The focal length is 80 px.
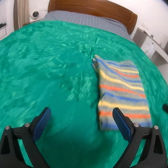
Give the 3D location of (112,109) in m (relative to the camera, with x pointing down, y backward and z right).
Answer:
(0.056, -0.165, 0.065)

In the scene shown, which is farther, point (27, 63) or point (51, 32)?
point (51, 32)

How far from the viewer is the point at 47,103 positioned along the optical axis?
156 mm

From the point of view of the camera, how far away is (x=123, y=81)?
0.753ft

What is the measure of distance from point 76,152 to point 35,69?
237 mm

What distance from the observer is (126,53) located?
1.448 ft

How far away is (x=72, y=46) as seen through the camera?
32.4cm

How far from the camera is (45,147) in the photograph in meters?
0.100

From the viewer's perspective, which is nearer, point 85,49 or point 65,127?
point 65,127

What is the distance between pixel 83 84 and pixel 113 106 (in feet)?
0.309

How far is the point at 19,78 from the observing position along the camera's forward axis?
175 millimetres

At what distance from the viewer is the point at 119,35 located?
743 mm

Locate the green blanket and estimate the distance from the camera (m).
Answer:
(37, 72), 0.200 m

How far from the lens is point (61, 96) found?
0.175 m

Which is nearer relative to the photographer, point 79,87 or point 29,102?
point 29,102

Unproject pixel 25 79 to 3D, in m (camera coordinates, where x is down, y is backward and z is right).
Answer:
(-0.014, -0.177, -0.163)

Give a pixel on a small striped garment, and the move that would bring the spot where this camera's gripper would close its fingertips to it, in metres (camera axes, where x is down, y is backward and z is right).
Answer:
[121, 89], offset (-0.024, -0.077, 0.109)

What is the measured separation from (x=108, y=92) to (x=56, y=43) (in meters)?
0.309
